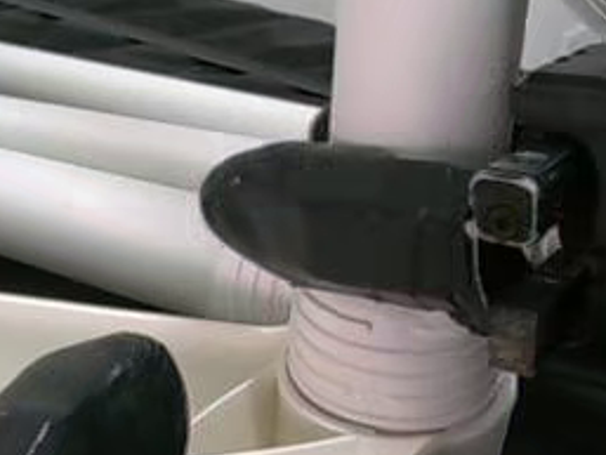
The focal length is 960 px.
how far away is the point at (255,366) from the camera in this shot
19.8 centimetres.
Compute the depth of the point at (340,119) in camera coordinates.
18.0 centimetres.
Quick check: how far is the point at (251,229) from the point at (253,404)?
3.9 centimetres.
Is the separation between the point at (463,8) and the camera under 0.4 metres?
Yes.
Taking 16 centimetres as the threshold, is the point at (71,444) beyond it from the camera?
No.
